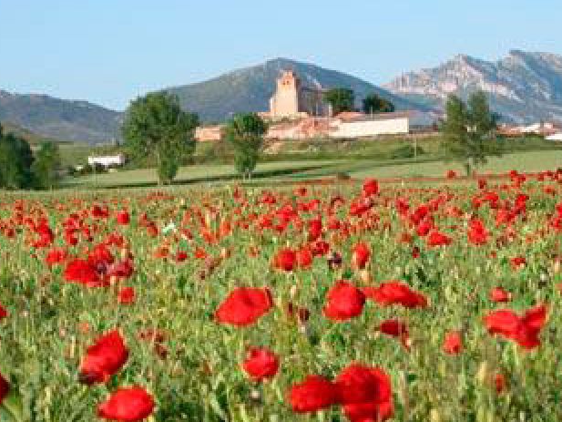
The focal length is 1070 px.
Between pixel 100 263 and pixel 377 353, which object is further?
pixel 100 263

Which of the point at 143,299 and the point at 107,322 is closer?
the point at 107,322

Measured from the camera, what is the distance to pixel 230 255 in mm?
8731

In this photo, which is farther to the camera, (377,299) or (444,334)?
(444,334)

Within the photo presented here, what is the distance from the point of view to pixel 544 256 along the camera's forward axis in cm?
778

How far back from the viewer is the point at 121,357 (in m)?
3.02

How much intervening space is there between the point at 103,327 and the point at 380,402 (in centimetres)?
363

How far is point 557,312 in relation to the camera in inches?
212

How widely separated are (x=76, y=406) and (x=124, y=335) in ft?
4.33

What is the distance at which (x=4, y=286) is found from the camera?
25.9 ft

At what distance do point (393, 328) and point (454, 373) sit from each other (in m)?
0.38

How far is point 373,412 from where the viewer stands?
244 centimetres

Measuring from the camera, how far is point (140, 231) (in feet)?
39.0

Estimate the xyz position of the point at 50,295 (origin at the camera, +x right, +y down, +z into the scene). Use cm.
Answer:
(-158, 58, 737)

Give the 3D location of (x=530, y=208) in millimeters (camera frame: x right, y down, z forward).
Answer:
(3618, -40, 15370)

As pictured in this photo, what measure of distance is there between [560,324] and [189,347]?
1.78m

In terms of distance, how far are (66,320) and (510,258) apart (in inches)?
132

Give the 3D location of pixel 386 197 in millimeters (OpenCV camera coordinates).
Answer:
(1599, -207, 16091)

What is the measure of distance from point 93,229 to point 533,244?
15.9 ft

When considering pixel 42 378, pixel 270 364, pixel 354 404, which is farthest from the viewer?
pixel 42 378

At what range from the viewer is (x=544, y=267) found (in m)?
7.19

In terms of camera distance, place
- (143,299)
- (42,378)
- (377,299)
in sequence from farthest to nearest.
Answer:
1. (143,299)
2. (42,378)
3. (377,299)

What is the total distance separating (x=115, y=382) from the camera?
448cm
